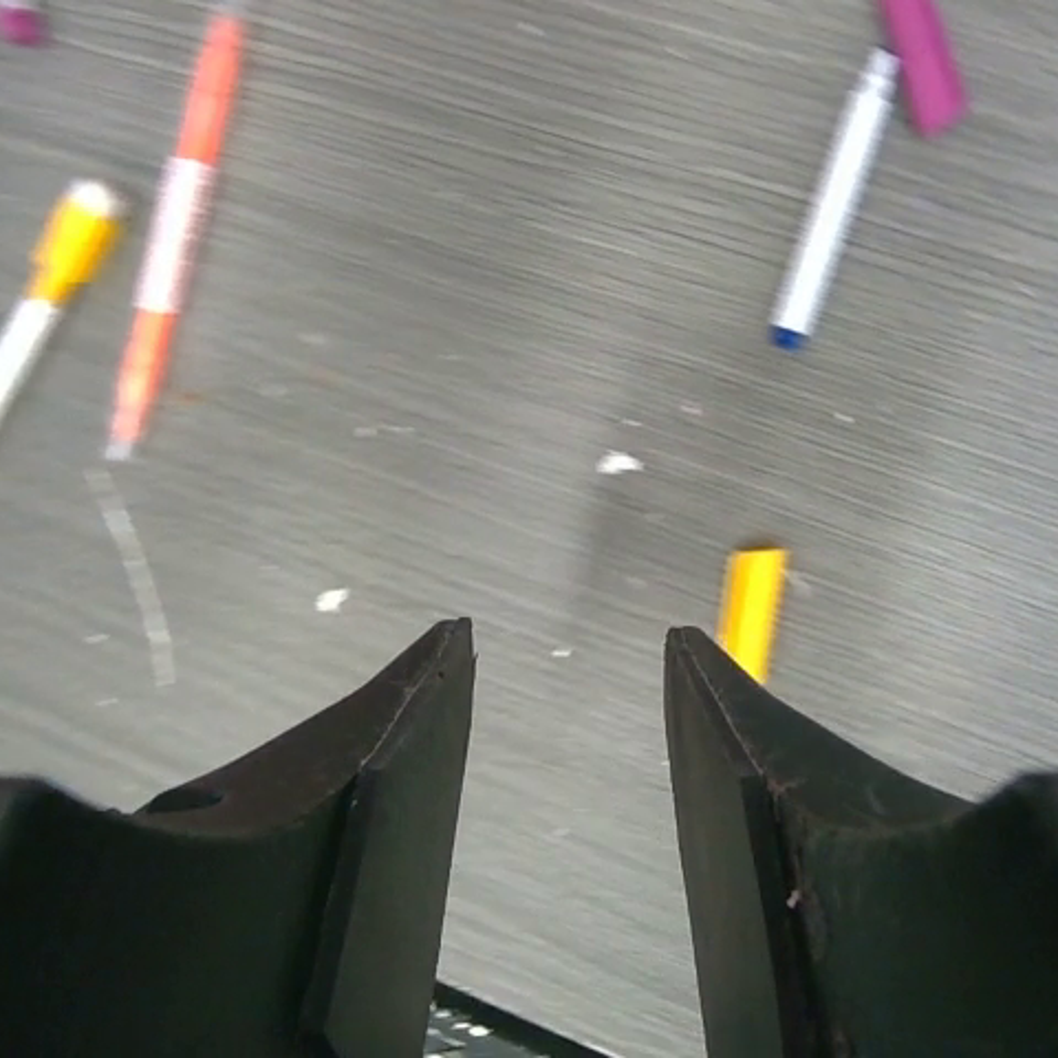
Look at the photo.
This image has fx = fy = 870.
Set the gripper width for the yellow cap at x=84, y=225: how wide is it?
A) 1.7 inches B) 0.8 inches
B) 0.8 inches
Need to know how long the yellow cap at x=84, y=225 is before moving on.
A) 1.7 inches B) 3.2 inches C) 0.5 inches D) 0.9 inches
A) 1.7 inches
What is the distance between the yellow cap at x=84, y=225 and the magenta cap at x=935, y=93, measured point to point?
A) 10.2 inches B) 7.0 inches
A) 10.2 inches
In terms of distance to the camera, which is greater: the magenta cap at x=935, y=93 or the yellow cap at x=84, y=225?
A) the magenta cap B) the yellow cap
B) the yellow cap
